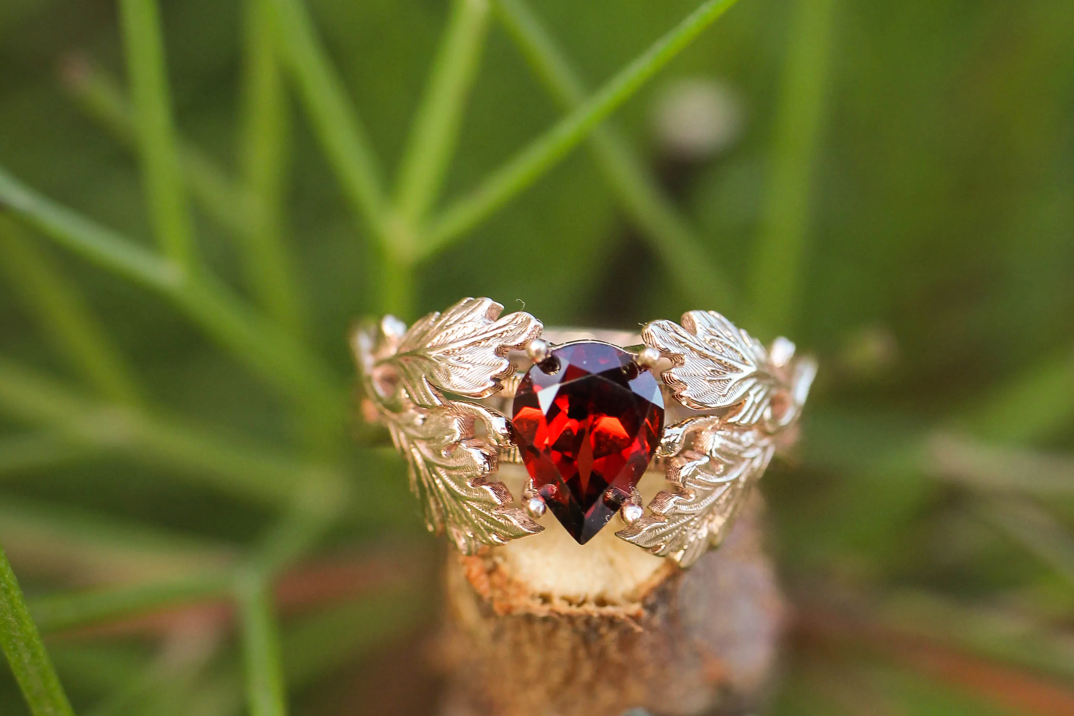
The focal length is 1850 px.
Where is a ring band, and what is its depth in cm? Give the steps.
Pixel: (583, 423)
Endpoints: (366, 408), (795, 434)
Size in the image = √((795 − 366)² + (434 − 408)²) = 430 px
Physical size ≈ 1.7 cm
Distance from the camera = focal length × physical size ÷ size in the image = 1850 × 1.7 ÷ 430 = 7.3 cm
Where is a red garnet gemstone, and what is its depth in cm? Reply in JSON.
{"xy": [586, 431], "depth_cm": 7.3}
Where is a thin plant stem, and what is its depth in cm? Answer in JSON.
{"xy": [261, 37], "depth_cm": 10.1}
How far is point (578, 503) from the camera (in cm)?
7.3
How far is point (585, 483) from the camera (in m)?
0.073
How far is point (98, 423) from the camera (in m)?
0.115
